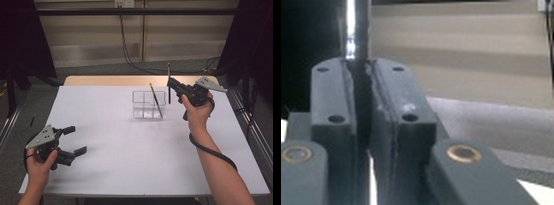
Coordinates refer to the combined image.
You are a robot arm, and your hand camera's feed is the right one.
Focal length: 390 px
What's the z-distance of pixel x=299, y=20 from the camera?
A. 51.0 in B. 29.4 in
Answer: A. 51.0 in
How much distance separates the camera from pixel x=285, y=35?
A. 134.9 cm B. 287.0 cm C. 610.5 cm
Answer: A. 134.9 cm
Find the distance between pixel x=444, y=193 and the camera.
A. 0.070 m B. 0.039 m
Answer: A. 0.070 m
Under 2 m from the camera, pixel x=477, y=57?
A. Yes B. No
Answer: A. Yes
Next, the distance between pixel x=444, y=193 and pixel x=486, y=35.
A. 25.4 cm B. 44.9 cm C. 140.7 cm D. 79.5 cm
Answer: C. 140.7 cm
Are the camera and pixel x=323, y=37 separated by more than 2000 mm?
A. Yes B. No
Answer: B. No
